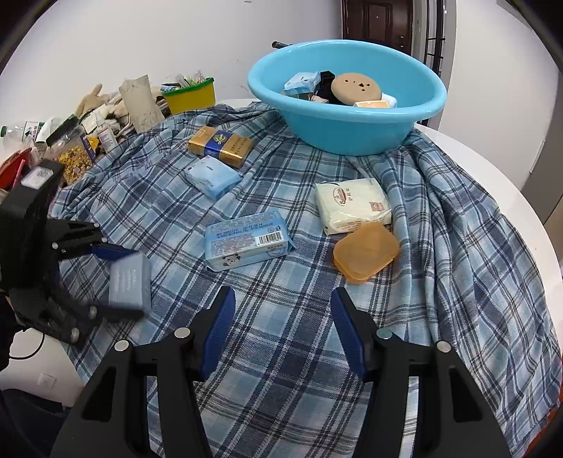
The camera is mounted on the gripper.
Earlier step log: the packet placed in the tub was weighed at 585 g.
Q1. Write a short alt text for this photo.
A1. Robot grippers work over a table with a checked cloth, where small packets lie scattered near a large tub.

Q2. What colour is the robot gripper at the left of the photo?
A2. Black

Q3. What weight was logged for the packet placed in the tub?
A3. The logged weight was 585 g.

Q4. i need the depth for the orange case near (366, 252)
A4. 177 mm

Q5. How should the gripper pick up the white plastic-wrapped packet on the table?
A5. It should grip the packet gently by its sides so the wrapping doesn't tear or the contents get crushed.

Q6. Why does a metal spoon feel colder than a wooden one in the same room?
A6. Metal conducts heat away from your hand faster than wood does.

